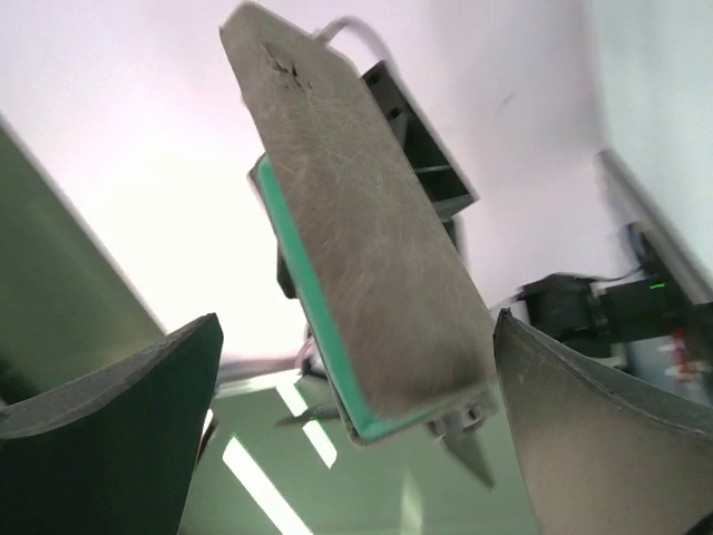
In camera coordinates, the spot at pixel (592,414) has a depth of 85mm.
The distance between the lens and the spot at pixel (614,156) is 593mm.
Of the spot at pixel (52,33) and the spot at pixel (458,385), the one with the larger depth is the spot at pixel (52,33).
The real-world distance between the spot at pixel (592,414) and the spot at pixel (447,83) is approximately 700mm.
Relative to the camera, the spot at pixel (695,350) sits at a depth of 459mm.
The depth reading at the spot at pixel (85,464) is 75mm.
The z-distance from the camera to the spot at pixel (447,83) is 710mm.
